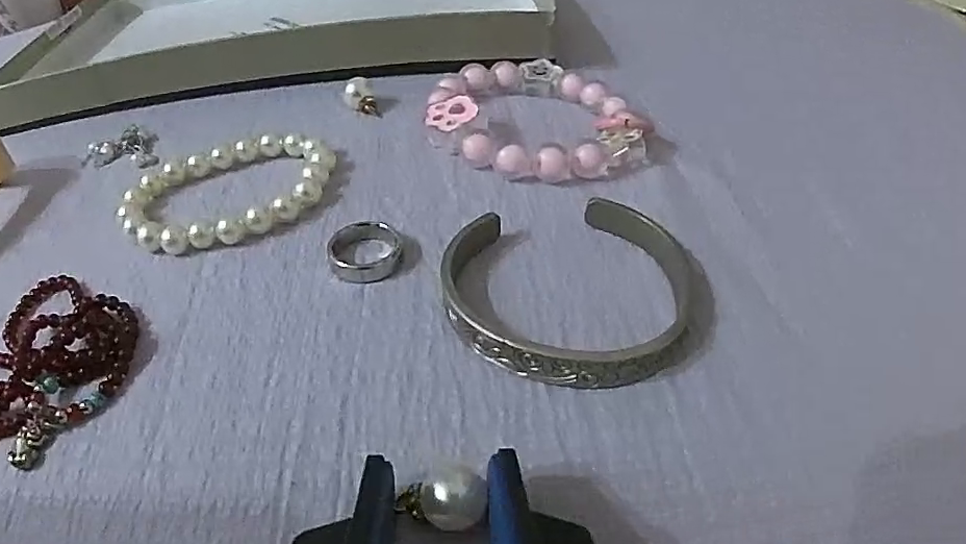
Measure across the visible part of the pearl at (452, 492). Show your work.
Physical span ≈ 1.4 cm
Opposite edges: (452, 462), (452, 532)
Span in the image = 532 - 462 = 70 px
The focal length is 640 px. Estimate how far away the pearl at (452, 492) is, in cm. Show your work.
Distance from the camera = focal length · physical span / span in the image = 640 · 1.4 / 70 = 12.8 cm
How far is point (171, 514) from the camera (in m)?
0.128
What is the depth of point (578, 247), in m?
0.185
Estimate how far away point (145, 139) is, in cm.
25.0
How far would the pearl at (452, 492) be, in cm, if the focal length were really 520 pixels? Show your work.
Distance from the camera = focal length · physical span / span in the image = 520 · 1.4 / 70 = 10.4 cm
